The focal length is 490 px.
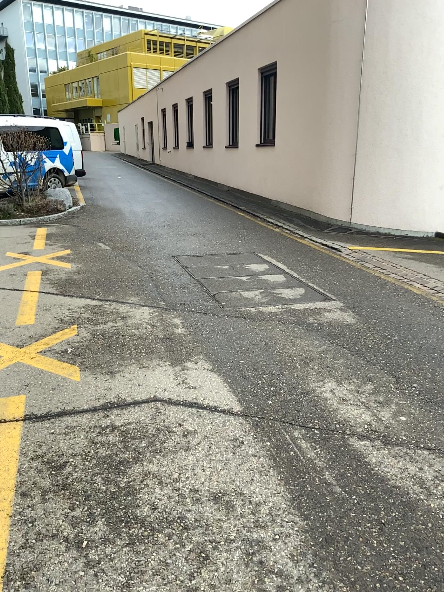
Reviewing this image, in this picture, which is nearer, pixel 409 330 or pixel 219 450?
pixel 219 450

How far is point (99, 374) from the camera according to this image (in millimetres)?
3252

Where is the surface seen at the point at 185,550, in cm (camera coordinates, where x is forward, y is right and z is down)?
(189, -14, 100)

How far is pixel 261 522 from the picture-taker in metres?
2.04

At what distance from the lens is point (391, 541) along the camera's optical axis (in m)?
1.97

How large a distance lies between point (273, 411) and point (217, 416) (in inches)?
13.0

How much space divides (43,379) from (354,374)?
205cm

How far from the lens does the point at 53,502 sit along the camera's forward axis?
2123 mm

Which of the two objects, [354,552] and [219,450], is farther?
[219,450]

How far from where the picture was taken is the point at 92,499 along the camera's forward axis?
2139mm

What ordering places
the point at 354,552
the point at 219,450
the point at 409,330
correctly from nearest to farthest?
the point at 354,552 → the point at 219,450 → the point at 409,330

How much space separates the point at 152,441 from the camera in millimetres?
2559

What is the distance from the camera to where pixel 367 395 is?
309 centimetres

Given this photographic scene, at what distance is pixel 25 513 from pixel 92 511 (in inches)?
10.9

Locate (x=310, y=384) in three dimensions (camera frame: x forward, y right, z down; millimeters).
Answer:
(3213, 580, 616)

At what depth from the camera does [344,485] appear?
2.28 m

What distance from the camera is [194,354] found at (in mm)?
3594

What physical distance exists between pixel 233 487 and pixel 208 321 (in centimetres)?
211

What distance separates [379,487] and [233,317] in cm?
230

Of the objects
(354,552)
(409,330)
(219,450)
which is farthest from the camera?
(409,330)

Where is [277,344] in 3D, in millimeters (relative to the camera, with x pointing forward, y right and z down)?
(3816, 437, 427)

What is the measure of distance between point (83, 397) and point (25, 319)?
4.59 ft
